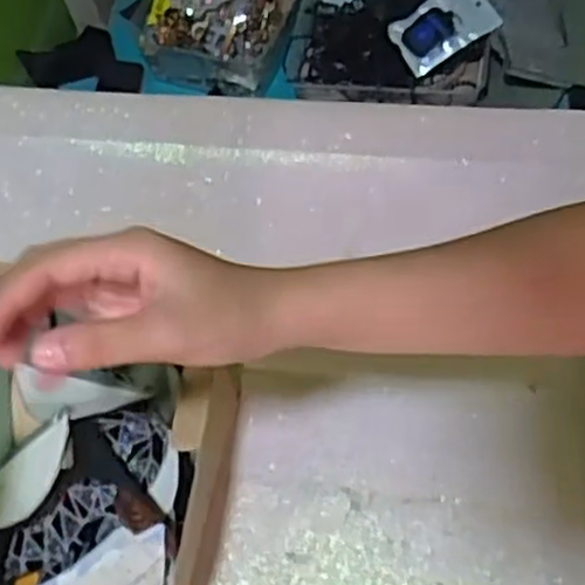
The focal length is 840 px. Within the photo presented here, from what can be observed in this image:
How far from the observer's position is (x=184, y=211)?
2.223 ft

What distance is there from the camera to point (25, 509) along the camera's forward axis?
48.3 cm

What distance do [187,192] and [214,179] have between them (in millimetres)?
24

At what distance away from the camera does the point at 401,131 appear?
0.671 metres

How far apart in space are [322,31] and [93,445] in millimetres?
521

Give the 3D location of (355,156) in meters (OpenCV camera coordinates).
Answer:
(0.051, -0.112, 0.674)

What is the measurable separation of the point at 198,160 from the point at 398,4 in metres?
0.304

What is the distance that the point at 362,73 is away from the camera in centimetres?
80.2

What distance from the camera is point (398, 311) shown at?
38.2 centimetres

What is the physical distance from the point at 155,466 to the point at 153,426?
24mm

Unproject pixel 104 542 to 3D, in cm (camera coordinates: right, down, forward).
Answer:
(-10.6, 14.0, 48.6)

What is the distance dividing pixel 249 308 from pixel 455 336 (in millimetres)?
104

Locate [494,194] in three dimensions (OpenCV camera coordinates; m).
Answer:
(0.159, -0.078, 0.658)

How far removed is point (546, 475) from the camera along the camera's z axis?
1.798 feet

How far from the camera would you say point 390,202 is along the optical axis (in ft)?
2.186

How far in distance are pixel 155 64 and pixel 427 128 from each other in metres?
0.362

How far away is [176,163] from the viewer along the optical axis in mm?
686

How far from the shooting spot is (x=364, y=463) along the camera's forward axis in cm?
57.1
